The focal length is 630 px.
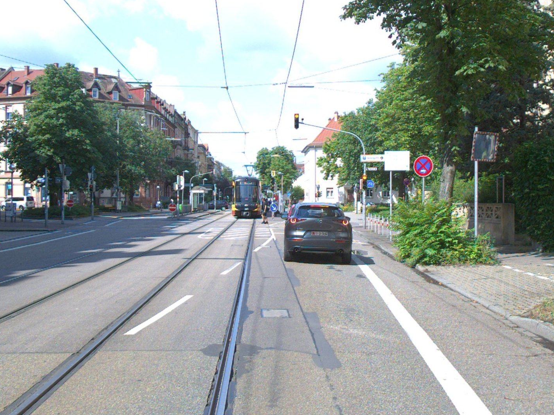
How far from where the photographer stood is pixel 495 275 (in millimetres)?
13905

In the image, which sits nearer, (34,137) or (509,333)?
(509,333)

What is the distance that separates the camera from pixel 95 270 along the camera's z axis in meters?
14.2

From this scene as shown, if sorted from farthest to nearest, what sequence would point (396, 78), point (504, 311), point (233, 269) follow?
1. point (396, 78)
2. point (233, 269)
3. point (504, 311)

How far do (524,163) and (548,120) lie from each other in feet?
22.3

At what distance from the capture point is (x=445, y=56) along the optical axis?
53.3 ft

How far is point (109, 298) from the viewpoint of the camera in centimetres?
1003

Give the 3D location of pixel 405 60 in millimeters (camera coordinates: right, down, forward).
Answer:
(3541, -3840, 17217)

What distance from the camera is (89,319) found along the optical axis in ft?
27.2

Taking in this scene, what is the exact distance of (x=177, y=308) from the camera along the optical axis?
361 inches

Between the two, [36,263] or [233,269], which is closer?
[233,269]

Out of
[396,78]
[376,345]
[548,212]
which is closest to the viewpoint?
[376,345]

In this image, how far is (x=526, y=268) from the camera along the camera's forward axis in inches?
577

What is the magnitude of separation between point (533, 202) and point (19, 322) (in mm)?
15121

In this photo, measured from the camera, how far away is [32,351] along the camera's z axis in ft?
21.4

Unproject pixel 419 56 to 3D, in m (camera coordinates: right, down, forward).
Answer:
(3.82, -3.88, 16.83)

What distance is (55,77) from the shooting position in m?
58.0

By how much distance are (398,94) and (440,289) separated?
3425 cm

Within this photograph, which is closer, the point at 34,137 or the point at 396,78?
the point at 396,78

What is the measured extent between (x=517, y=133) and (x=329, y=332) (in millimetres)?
15057

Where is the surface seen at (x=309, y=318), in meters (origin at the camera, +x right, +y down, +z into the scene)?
(0.44, 1.41, 8.47)

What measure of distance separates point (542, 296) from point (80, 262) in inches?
435

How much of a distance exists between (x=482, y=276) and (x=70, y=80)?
51.7 m
